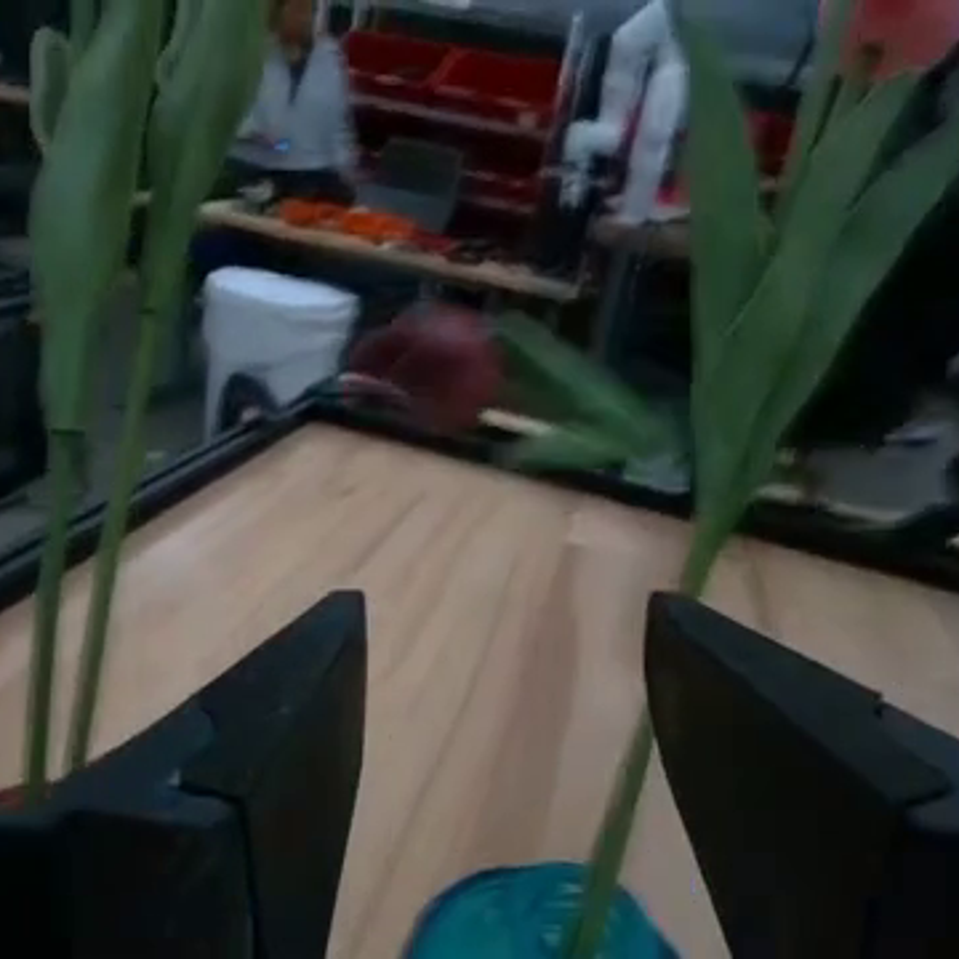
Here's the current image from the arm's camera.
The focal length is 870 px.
(1) Suppose the robot spins its wrist half a turn around the camera's viewing axis. Would the blue vase at [502, 917] then appear right or left of the stem at [65, 440]?
Solution: Left.
(2) Which way, left or right in the camera's view, would the stem at [65, 440] move if kicked on the side turned away from the blue vase at [502, 917]?
Solution: Right.
